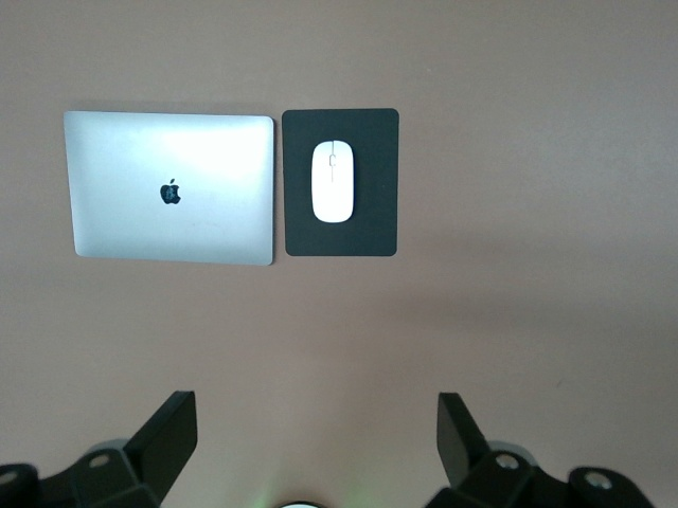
### If a list named the silver laptop as the compact one and the mouse as the bulky one, would the list contain an error?
yes

### Keeping the mouse visible while masking the silver laptop, from which side of the image should a card slide in: left or right?
left

### If the mouse stays put and the silver laptop is nudged so they touch, which way is the silver laptop nudged, right or left, as the camera sees it?
right

### Is the arm less likely to bump nearby things while moving the silver laptop than while moving the mouse?
no

